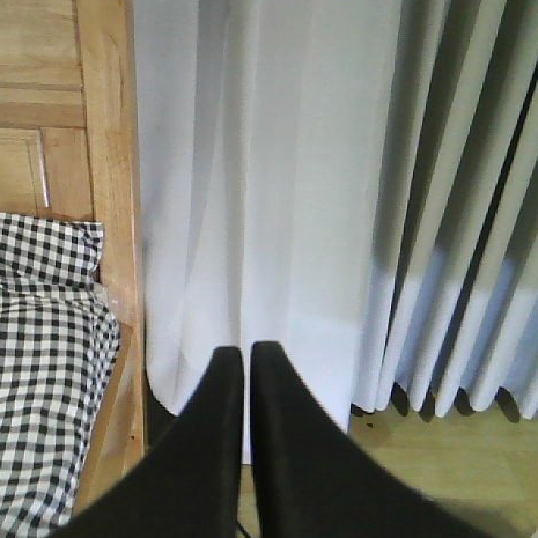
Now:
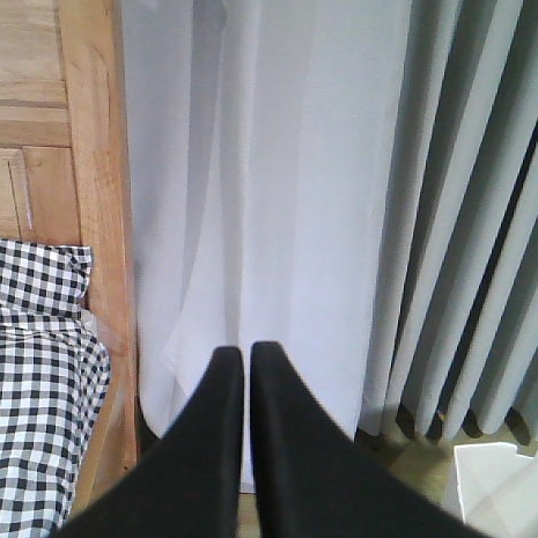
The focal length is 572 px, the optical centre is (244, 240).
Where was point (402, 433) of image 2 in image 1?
[396, 410]
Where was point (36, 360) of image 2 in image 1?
[54, 322]
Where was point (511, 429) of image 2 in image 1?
[502, 407]
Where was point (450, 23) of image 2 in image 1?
[440, 15]
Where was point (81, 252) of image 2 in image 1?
[94, 228]
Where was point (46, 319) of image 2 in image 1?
[62, 289]
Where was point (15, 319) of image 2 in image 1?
[33, 288]
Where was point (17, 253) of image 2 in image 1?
[35, 228]
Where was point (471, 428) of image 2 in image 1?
[462, 406]
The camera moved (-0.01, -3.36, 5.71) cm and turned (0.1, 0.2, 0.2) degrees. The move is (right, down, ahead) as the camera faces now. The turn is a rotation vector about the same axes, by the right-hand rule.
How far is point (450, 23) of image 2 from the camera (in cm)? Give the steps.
In image 1: (440, 15)
Lens distortion: small
With the camera's turn undone = (440, 15) rotated by (-0.1, -0.2, -0.2) degrees = (437, 16)
Disparity in x = 437 - 450 = -13 px
Pixels from centre = 437 - 244 = 193 px
Depth = (focal length * move right - pixels from centre * move ahead) / disparity = (572 * (-0.01) - 193 * 5.71) / (-13) = (-5.72 - 1102.03) / (-13) = -1107.75 / (-13) = 85.2 cm
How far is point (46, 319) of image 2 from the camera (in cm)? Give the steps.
In image 1: (62, 289)
Lens distortion: small
With the camera's turn undone = (62, 289) rotated by (-0.1, -0.2, -0.2) degrees = (60, 291)
Disparity in y = 291 - 319 = -28 px
Pixels from centre = 291 - 240 = 51 px
Depth = (focal length * move down - pixels from centre * move ahead) / disparity = (572 * (-3.36) - 51 * 5.71) / (-28) = (-1921.92 - 291.21) / (-28) = -2213.13 / (-28) = 79.0 cm
